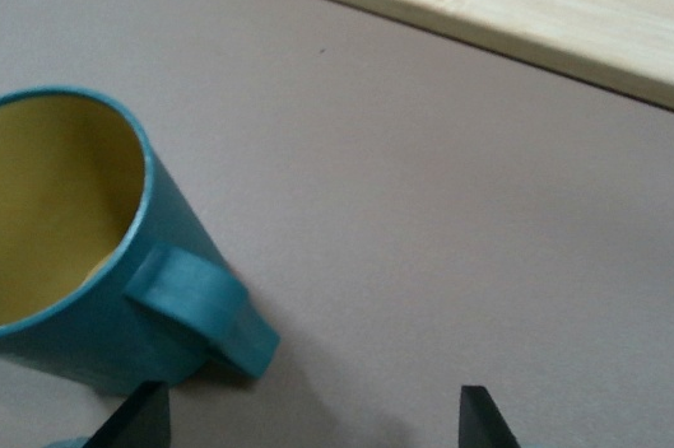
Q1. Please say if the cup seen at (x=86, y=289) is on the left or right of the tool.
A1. left

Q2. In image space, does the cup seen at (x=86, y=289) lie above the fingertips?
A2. yes

